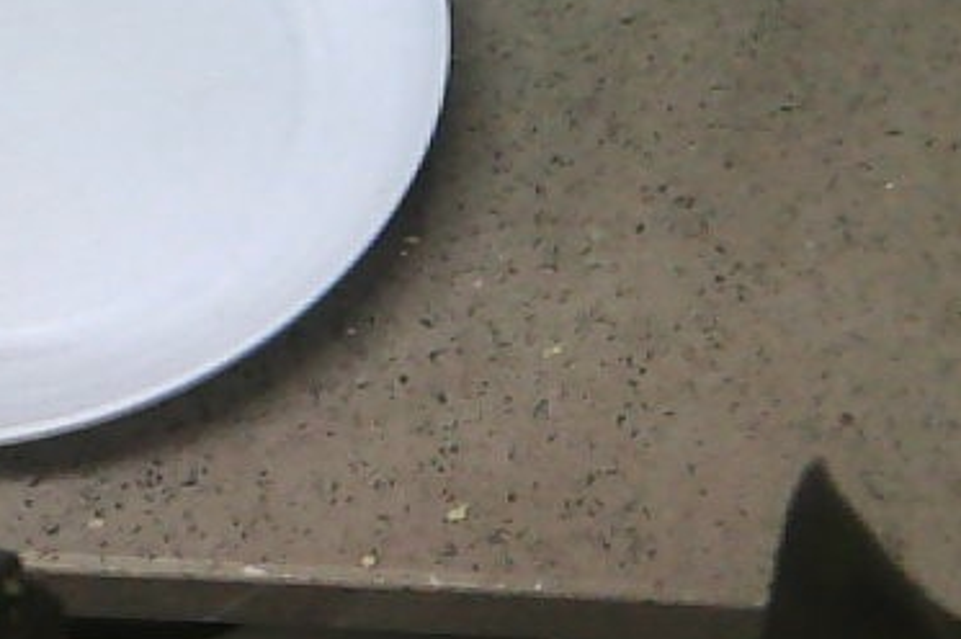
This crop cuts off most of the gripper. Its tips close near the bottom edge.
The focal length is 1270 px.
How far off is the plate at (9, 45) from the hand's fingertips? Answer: roughly 26cm
